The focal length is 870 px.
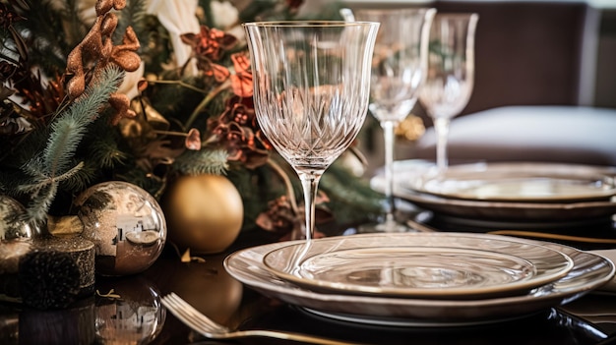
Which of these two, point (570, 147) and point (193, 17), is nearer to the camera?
point (193, 17)

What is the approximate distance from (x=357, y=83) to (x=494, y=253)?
18cm

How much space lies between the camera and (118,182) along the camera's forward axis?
0.76 metres

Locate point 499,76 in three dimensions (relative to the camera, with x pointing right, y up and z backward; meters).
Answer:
(0.73, 0.37, -3.30)

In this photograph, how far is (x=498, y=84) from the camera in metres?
3.30

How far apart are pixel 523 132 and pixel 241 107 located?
1848mm

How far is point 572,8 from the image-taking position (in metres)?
3.27

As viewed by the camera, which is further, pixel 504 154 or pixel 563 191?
pixel 504 154

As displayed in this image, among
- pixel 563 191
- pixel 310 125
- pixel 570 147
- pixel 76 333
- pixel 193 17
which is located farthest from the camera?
pixel 570 147

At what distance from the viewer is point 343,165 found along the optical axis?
1154 millimetres

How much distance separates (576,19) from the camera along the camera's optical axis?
3.25 m

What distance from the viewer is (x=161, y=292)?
27.8 inches

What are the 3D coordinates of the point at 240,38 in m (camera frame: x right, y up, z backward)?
(-0.08, 0.16, -1.04)

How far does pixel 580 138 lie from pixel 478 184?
135 centimetres

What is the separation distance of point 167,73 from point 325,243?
306 millimetres

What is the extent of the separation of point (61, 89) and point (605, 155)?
1865 mm

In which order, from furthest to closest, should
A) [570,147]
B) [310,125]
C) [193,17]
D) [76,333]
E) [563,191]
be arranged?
[570,147], [563,191], [193,17], [310,125], [76,333]

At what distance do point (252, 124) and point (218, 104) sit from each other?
2.3 inches

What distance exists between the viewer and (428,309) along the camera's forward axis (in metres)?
0.55

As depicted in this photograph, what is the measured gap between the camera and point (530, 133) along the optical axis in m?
2.54

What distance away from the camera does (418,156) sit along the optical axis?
272 cm

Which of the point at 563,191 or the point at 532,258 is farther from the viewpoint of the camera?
the point at 563,191

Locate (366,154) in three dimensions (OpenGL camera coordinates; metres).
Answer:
(0.24, 0.07, -3.55)
